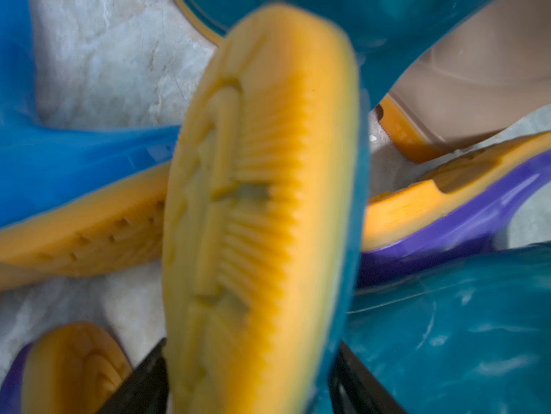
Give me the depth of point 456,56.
Around 0.191m

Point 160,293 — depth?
Around 0.159m

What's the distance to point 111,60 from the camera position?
Around 0.182m

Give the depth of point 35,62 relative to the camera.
Around 0.162m

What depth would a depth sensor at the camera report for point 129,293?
Around 0.152m

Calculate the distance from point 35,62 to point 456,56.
Around 0.320m

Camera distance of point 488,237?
Around 0.191m

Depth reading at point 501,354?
Around 0.149m

